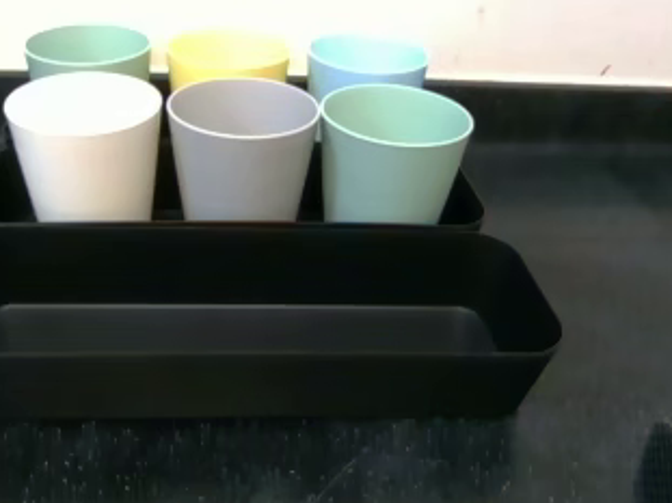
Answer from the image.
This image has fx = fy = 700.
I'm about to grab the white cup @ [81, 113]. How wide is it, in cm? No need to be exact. 6 centimetres.
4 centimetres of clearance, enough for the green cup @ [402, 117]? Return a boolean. False
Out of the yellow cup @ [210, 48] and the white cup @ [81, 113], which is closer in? The white cup.
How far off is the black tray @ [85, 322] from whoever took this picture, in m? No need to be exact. 0.33 metres.
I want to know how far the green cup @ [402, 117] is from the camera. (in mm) 373 millimetres.
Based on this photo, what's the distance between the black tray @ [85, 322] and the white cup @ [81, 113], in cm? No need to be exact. 11 centimetres.
